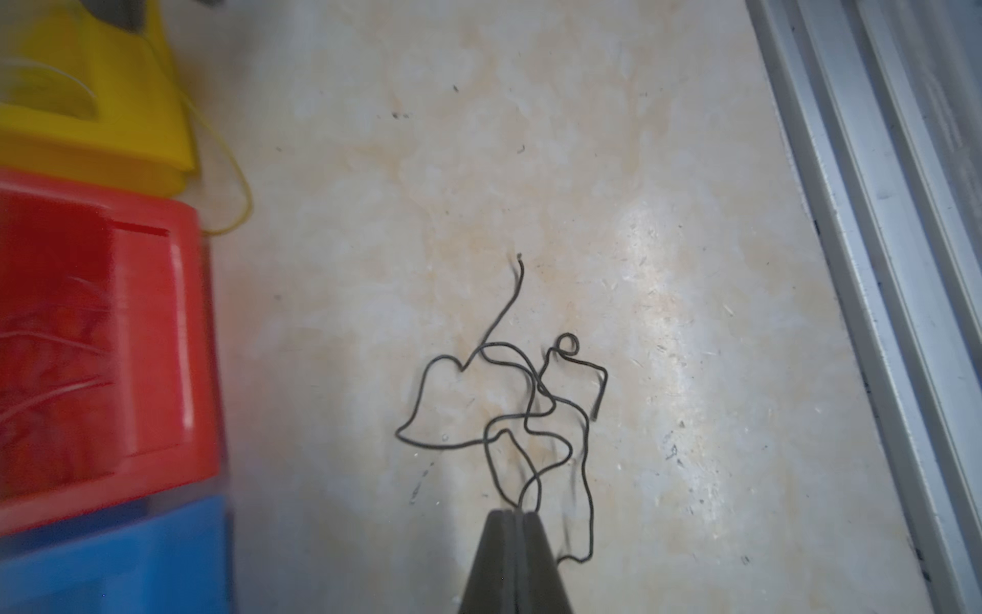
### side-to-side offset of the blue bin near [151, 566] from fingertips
left 119 millimetres

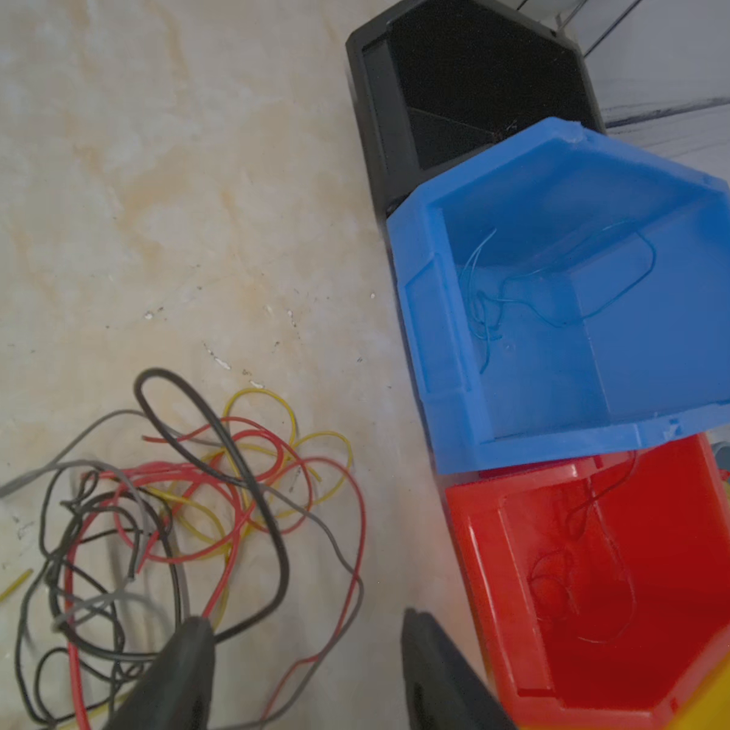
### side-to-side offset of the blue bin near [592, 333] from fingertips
right 241 millimetres

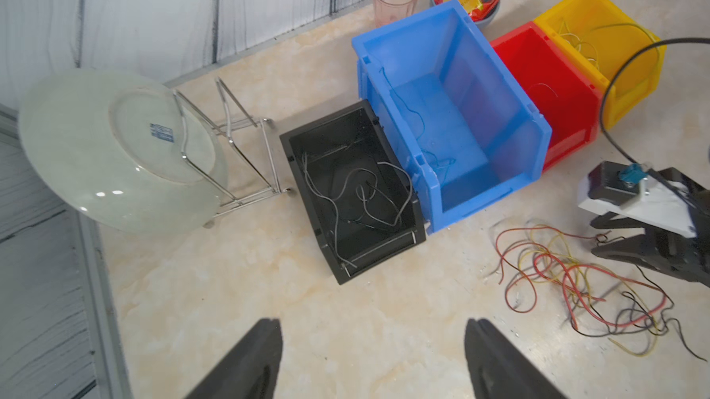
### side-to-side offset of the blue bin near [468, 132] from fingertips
right 156 millimetres

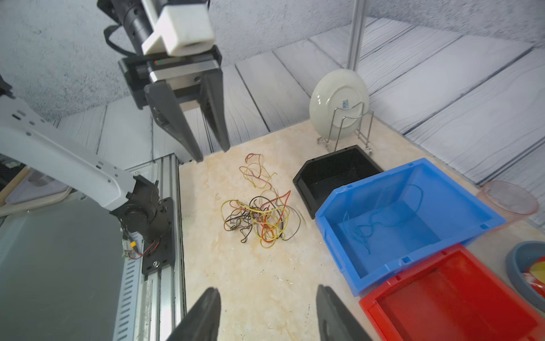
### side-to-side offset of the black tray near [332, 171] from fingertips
right 164 millimetres

